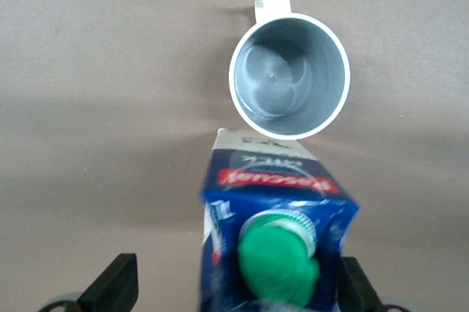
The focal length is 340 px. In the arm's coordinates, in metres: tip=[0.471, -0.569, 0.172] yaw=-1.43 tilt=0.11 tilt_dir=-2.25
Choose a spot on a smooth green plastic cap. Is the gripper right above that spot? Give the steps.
Smooth green plastic cap: at (277, 263)
Going straight down, the gripper lands at: (238, 274)
Error right in the picture ≈ 0.016 m
Error up in the picture ≈ 0.020 m
Picture right, in the arm's axes = (cos(yaw), sin(yaw)) = (cos(-1.43), sin(-1.43)) = (0.140, -0.990)
Picture up, in the arm's axes = (-sin(yaw), cos(yaw)) = (0.990, 0.140)
Move = error right × picture right + error up × picture up = 0.016 × (0.140, -0.990) + 0.020 × (0.990, 0.140) = (0.022, -0.013) m
Goal = tip + move = (0.471, -0.569) + (0.022, -0.013) = (0.493, -0.582) m
Distance to move = √(0.022² + (-0.013)²) = 0.026 m
Lined up (within 0.02 m)? 0.026 ≥ 0.02, so no
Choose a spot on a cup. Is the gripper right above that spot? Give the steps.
Cup: at (289, 76)
Going straight down, the gripper lands at: (238, 274)
Error right in the picture ≈ 0.053 m
Error up in the picture ≈ 0.098 m
Picture right, in the arm's axes = (cos(yaw), sin(yaw)) = (cos(-1.43), sin(-1.43)) = (0.140, -0.990)
Picture up, in the arm's axes = (-sin(yaw), cos(yaw)) = (0.990, 0.140)
Move = error right × picture right + error up × picture up = 0.053 × (0.140, -0.990) + 0.098 × (0.990, 0.140) = (0.104, -0.039) m
Goal = tip + move = (0.471, -0.569) + (0.104, -0.039) = (0.575, -0.608) m
Distance to move = √(0.104² + (-0.039)²) = 0.111 m
Lined up (within 0.02 m)? 0.111 ≥ 0.02, so no
